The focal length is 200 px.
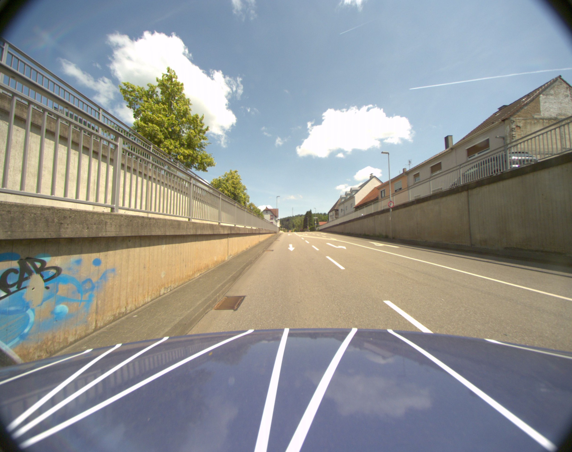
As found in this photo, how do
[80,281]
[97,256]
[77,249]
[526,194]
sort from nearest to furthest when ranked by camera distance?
[77,249] → [80,281] → [97,256] → [526,194]

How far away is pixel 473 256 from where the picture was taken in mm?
9594

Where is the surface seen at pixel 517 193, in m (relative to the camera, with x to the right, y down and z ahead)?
(9.98, -1.51, 8.70)

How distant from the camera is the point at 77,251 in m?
2.43

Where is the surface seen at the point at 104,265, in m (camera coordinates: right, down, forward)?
(-2.64, 0.53, 2.90)

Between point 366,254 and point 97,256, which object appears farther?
point 366,254

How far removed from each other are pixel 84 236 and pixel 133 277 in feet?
3.91

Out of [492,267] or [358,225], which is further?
[358,225]

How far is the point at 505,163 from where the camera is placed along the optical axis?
918 cm

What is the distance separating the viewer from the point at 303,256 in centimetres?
1176

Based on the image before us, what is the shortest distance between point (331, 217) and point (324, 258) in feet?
206

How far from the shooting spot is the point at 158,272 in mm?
4094

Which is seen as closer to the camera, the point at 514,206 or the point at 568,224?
the point at 568,224

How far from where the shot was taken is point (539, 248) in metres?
7.93

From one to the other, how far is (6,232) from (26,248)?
0.21 metres

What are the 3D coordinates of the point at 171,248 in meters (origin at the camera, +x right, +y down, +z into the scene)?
(-2.62, 0.45, 4.54)

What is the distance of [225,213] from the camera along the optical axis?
8.81 metres

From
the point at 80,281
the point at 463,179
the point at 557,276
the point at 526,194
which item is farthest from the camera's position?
the point at 463,179

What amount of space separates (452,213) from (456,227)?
2.93 ft

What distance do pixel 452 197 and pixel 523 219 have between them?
12.7 ft

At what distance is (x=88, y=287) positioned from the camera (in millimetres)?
2653

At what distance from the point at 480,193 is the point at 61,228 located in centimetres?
1504

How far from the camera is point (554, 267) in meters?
6.67
